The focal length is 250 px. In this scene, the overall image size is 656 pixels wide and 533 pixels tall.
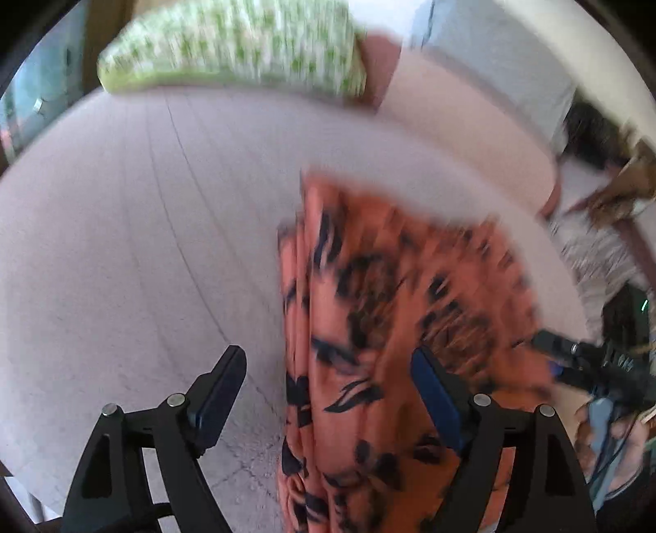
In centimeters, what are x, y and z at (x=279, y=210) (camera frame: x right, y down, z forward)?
(-3.9, -5.7, 20.0)

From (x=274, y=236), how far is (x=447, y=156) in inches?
19.36

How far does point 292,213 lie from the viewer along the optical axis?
203 millimetres

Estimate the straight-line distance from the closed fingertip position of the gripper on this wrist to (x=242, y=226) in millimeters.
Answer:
110

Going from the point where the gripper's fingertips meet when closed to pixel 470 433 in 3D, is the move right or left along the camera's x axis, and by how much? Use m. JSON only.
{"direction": "right", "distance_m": 0.046}

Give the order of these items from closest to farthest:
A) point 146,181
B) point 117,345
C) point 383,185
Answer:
1. point 117,345
2. point 146,181
3. point 383,185

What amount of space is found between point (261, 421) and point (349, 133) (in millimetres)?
376

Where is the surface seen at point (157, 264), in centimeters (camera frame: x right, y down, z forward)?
(-11.5, -1.1, 14.3)

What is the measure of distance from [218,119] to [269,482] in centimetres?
36.8

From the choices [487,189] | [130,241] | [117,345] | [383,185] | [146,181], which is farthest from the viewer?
[487,189]

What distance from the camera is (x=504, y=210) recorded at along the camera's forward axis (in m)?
0.431

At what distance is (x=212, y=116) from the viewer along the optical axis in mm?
256

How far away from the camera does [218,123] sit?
0.251 m

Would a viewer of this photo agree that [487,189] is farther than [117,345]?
Yes

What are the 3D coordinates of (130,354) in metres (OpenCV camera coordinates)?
(-0.116, 0.044, 0.110)

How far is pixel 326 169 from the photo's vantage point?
0.258 m

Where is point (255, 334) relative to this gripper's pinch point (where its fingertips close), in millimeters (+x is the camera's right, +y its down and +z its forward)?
(-42, -2, 12)

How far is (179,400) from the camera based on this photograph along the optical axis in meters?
0.066

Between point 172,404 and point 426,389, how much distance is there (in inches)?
3.77

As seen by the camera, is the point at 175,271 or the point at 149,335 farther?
the point at 175,271

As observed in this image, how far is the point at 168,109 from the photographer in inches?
9.54

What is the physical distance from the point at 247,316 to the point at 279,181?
13.5 centimetres

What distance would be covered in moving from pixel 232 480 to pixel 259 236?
0.533 feet

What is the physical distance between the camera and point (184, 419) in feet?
0.201

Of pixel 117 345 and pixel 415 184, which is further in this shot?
pixel 415 184

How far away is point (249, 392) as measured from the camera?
12.4 centimetres

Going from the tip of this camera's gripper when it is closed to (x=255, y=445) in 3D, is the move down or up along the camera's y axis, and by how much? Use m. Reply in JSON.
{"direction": "down", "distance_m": 0.054}
